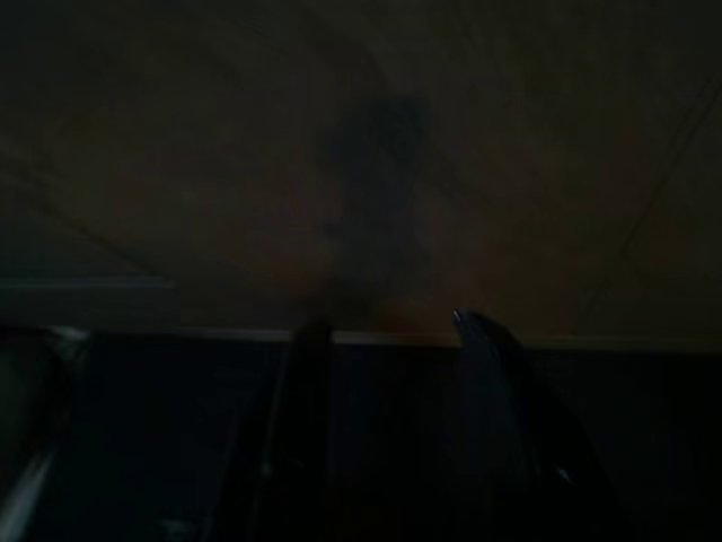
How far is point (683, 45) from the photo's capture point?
0.668 feet

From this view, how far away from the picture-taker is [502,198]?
327 millimetres

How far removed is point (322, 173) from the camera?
319 mm

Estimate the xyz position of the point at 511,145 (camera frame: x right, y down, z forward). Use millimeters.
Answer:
(92, -71, 274)

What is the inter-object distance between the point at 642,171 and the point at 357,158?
0.598 feet

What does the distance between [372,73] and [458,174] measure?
0.10 metres

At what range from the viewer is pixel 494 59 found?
0.723ft

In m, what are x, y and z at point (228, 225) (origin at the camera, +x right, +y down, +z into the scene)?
(-0.120, -0.033, 0.411)

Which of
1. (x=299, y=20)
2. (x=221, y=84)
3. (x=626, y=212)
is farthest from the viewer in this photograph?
(x=626, y=212)

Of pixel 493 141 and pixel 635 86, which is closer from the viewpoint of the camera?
pixel 635 86

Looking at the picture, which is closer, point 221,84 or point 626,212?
point 221,84

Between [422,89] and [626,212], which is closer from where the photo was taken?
[422,89]

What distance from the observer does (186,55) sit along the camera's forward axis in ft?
0.77

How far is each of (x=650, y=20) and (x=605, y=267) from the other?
0.866 feet

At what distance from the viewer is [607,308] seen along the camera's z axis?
0.51m

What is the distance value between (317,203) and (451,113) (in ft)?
0.46

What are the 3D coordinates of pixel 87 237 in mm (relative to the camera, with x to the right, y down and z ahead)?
(-282, -25, 465)

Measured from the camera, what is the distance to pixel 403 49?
22.0 centimetres

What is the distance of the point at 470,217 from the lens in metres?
0.36

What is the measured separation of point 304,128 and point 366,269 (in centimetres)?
21.7

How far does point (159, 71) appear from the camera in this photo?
24.6 centimetres

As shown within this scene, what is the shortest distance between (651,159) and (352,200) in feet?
0.65

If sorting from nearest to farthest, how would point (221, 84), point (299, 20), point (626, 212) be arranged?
point (299, 20), point (221, 84), point (626, 212)
